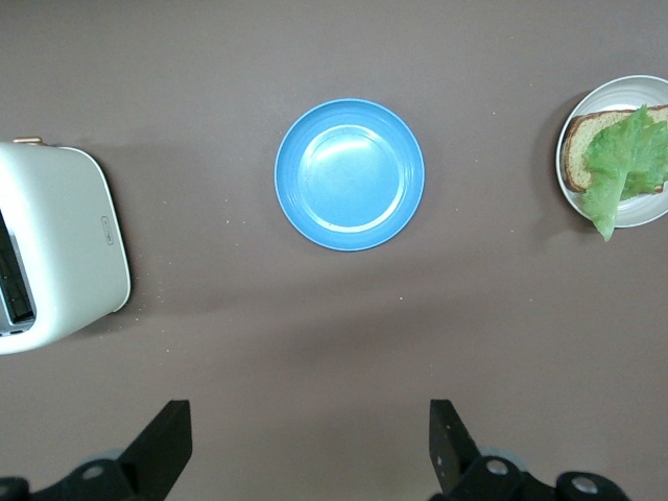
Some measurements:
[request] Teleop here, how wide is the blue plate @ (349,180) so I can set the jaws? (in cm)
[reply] 20.0
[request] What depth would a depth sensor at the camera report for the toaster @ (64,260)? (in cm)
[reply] 43.5
